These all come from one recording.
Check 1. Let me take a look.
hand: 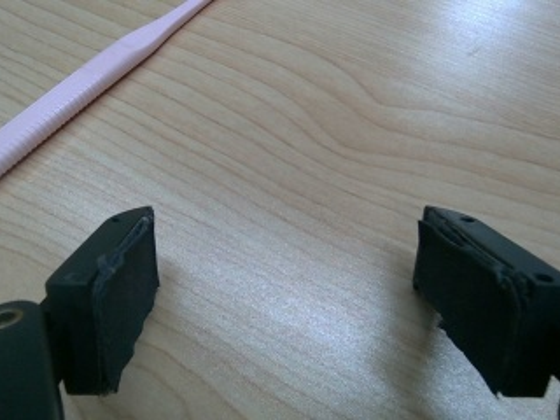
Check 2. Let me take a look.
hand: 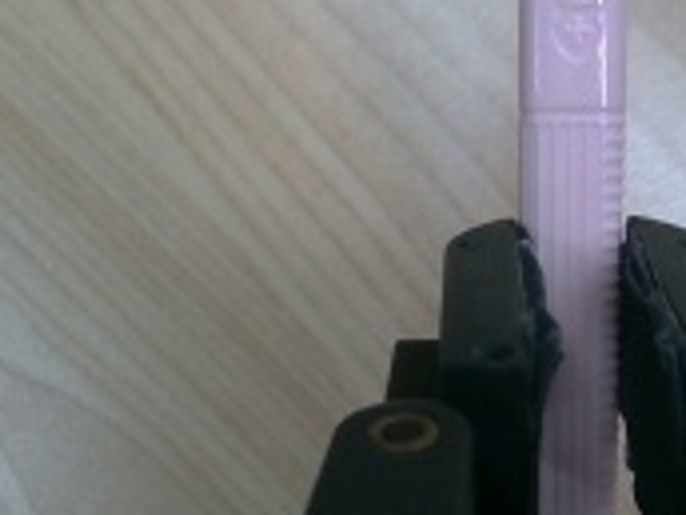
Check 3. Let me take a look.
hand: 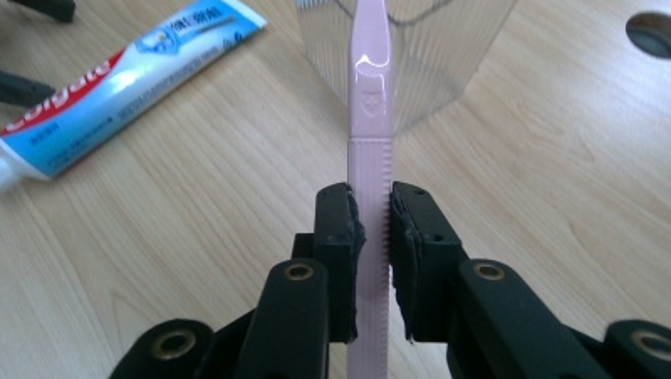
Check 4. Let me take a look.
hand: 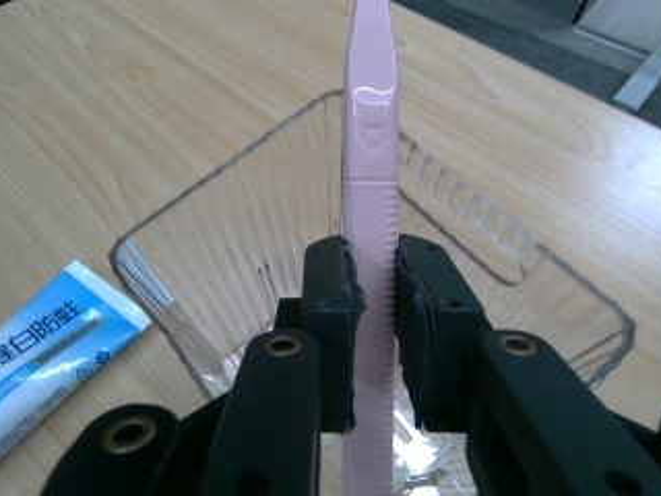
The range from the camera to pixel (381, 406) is 3.9 in.
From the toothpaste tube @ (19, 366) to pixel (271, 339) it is 7.2 in.
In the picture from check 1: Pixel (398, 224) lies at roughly 4.6 in from the camera.
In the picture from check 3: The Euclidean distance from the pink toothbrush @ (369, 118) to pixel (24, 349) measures 9.4 in.
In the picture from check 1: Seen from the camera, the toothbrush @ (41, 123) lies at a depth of 4.8 in.
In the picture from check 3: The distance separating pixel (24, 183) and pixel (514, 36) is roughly 14.5 in.
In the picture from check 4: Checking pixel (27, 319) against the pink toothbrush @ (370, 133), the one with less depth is the pink toothbrush @ (370, 133).
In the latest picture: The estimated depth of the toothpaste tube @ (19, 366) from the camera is 7.7 in.
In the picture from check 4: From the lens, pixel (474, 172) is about 10.9 in away.
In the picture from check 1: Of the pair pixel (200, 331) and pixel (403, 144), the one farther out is pixel (403, 144).
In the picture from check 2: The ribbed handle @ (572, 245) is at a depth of 3.6 in.
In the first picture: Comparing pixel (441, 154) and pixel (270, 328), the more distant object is pixel (441, 154).
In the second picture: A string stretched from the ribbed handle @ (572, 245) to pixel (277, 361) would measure 3.3 in.
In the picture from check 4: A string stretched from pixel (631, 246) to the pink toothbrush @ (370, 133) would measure 8.8 in.
